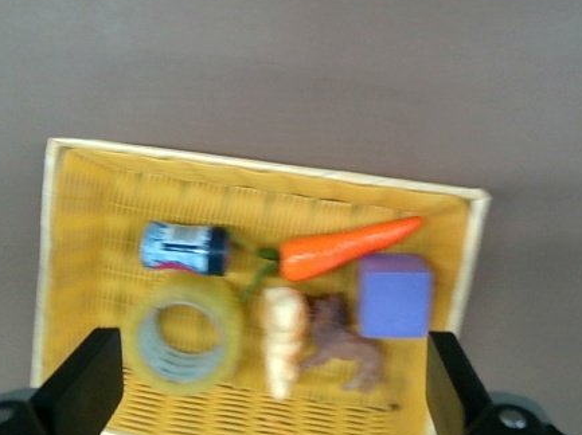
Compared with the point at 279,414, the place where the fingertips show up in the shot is higher.
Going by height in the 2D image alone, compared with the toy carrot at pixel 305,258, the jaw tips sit lower.
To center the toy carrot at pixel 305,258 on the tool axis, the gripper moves 0.6 centimetres right and 7.7 centimetres down.
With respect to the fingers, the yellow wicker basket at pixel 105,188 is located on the left.
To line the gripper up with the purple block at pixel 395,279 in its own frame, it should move 8.7 centimetres right and 8.8 centimetres down.
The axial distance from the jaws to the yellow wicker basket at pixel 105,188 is 35.9 centimetres.
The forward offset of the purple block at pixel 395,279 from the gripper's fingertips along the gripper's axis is 29.4 centimetres.
